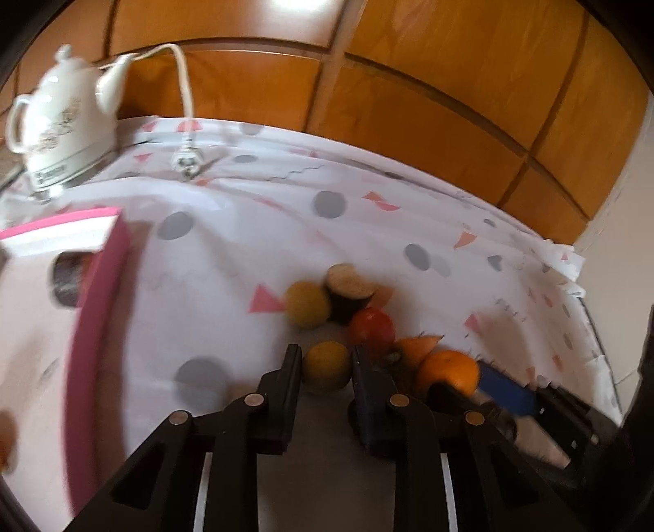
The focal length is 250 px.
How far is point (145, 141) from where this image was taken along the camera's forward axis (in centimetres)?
24.5

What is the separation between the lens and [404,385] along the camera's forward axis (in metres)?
0.14

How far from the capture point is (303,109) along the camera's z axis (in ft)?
0.94

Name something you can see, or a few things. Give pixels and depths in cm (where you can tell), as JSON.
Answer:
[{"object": "pink tray", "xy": [98, 311]}, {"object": "red tomato", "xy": [371, 328], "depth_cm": 13.9}, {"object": "small yellow fruit", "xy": [326, 367], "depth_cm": 10.8}, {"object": "carrot", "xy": [417, 347], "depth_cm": 15.0}]

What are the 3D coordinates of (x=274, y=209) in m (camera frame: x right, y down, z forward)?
(-0.041, -0.062, 0.197)

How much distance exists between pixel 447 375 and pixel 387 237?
149 millimetres

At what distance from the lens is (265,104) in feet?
0.90

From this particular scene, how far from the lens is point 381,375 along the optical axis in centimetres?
9.5

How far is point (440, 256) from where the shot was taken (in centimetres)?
24.6

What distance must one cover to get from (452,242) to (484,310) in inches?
3.36

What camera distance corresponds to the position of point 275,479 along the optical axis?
0.09 m

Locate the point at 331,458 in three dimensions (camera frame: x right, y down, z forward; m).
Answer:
(0.003, 0.084, 0.101)

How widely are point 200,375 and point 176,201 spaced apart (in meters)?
0.14

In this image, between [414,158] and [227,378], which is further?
[414,158]

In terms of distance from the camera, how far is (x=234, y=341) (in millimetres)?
126

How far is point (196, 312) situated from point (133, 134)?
1.067 feet

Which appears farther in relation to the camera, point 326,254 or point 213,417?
point 326,254
